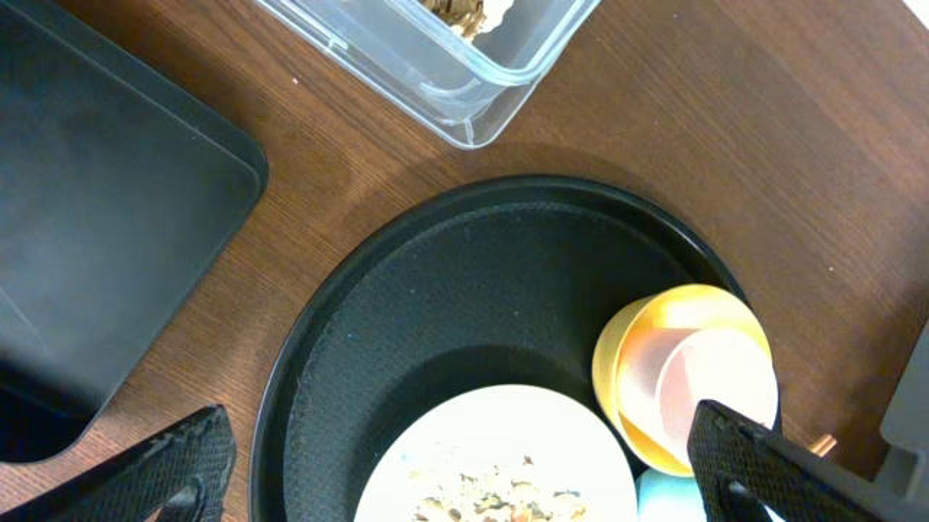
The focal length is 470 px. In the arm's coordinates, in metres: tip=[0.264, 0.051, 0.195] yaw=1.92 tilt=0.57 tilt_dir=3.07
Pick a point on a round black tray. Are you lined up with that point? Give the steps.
Round black tray: at (469, 302)
Going straight down, the gripper lands at: (378, 334)
Error right in the image ≈ 0.058 m
Error up in the image ≈ 0.021 m
Image right, in the arm's axes = (cos(yaw), sin(yaw)) = (cos(1.92), sin(1.92)) = (-0.342, 0.940)
Image up, in the arm's axes = (-sin(yaw), cos(yaw)) = (-0.940, -0.342)
Move = error right × image right + error up × image up = 0.058 × (-0.342, 0.940) + 0.021 × (-0.940, -0.342) = (-0.040, 0.047) m
Goal = tip + move = (0.264, 0.051) + (-0.040, 0.047) = (0.224, 0.098) m
Length of the move = √((-0.040)² + 0.047²) = 0.062 m
Lined up (within 0.02 m)? 0.062 ≥ 0.02, so no
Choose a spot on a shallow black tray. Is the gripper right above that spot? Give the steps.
Shallow black tray: at (134, 174)
Going straight down, the gripper lands at: (378, 334)
Error right in the image ≈ -0.138 m
Error up in the image ≈ 0.090 m
Image right, in the arm's axes = (cos(yaw), sin(yaw)) = (cos(1.92), sin(1.92)) = (-0.342, 0.940)
Image up, in the arm's axes = (-sin(yaw), cos(yaw)) = (-0.940, -0.342)
Move = error right × image right + error up × image up = -0.138 × (-0.342, 0.940) + 0.090 × (-0.940, -0.342) = (-0.037, -0.161) m
Goal = tip + move = (0.264, 0.051) + (-0.037, -0.161) = (0.227, -0.110) m
Length of the move = √((-0.037)² + (-0.161)²) = 0.165 m
Lined up (within 0.02 m)? 0.165 ≥ 0.02, so no
